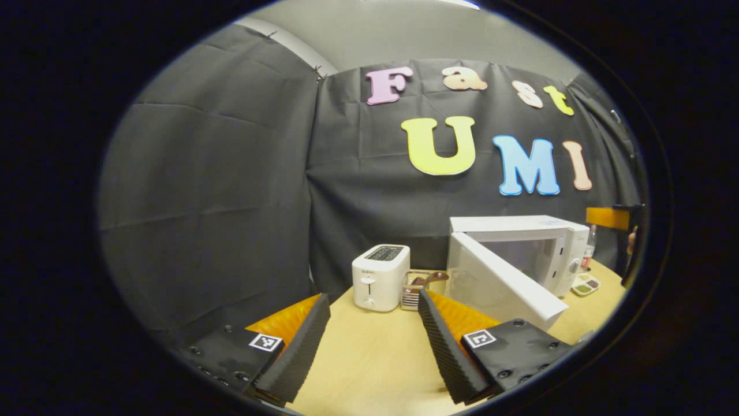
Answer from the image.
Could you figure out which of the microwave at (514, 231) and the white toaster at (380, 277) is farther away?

The white toaster.

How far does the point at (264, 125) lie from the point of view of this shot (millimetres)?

Approximately 616 mm.

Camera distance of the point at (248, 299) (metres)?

Approximately 0.509 m.

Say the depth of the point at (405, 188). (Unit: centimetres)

Approximately 78.1 cm.

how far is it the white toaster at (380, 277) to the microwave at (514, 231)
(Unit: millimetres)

Approximately 363 mm.

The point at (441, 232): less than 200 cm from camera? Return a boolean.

True

